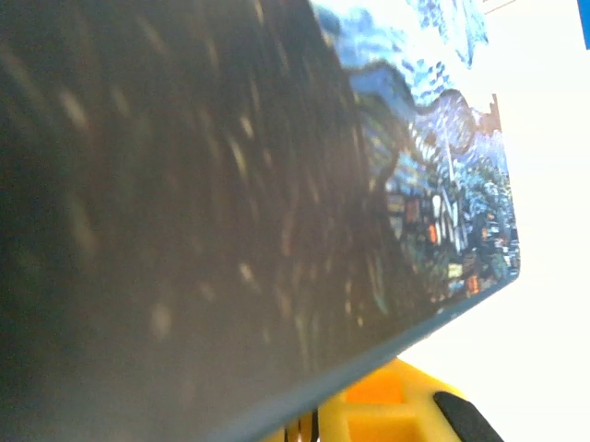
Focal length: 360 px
**Question:** Between the spot at pixel column 534, row 114 and the spot at pixel column 573, row 180, what's the distance, in centimeters? Leave out the unit.
**Answer:** 11.3

**Question:** Distance of the spot at pixel column 576, row 94 from the lens, in centimeters? Leave out the unit.
**Answer:** 50.9

**Question:** For the log: distance between the spot at pixel column 525, row 253 and the spot at pixel column 576, row 94, in centimeters? Leave out the unit.
**Answer:** 23.7

**Question:** Could you check if the spot at pixel column 501, row 35 is closer to the camera than 20 centimeters? (Y/N)
**Answer:** N

**Question:** How far off is the spot at pixel column 525, row 253 from whoever took this picture, in centimeters? Leave out the unit.
**Answer:** 53.3

**Question:** Estimate how far from the lens the spot at pixel column 539, row 255 is. (Unit: centimeters) Leave out the unit.
**Answer:** 52.3

**Question:** Give me the range from the camera to the spot at pixel column 534, row 114. (Unit: centimeters) Leave out the unit.
**Answer:** 53.8

**Question:** Give the 3D distance separating the spot at pixel column 539, row 255 and the spot at pixel column 552, row 154. (Unit: centimeters) Leave out the unit.
**Answer:** 14.9

